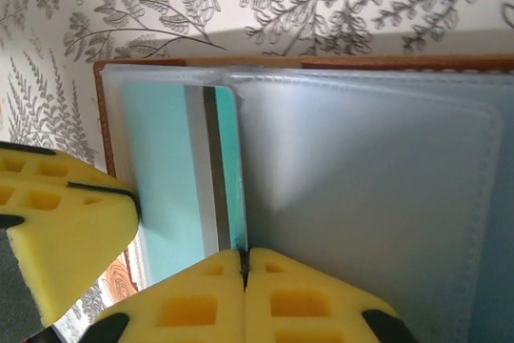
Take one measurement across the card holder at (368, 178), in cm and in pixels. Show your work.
Actual span ≈ 5.3 cm
Edge pixels: (245, 191), (483, 231)
Span in the image = √((483 - 245)² + (231 - 191)²) = 241 px
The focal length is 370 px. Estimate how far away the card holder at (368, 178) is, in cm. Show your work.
Depth = focal length · actual span / span in the image = 370 · 5.3 / 241 = 8.1 cm
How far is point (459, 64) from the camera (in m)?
0.06
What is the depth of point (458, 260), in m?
0.07
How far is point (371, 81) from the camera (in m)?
0.07
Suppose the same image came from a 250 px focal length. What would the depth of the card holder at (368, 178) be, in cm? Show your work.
Depth = focal length · actual span / span in the image = 250 · 5.3 / 241 = 5.5 cm
